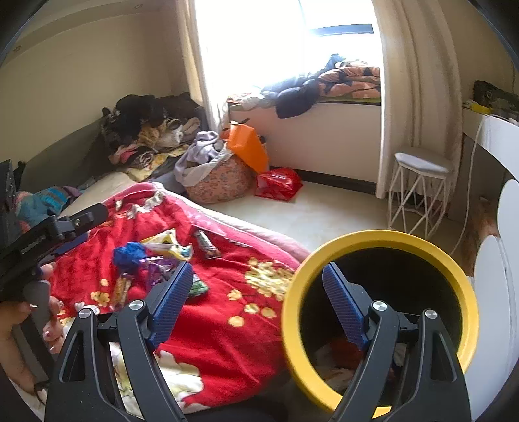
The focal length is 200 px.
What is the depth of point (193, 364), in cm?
16.7
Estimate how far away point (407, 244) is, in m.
0.235
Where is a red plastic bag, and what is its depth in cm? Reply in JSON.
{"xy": [280, 183], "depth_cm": 140.6}
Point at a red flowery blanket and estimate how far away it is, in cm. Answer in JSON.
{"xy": [222, 352], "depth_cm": 17.9}
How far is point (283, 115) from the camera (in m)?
1.351
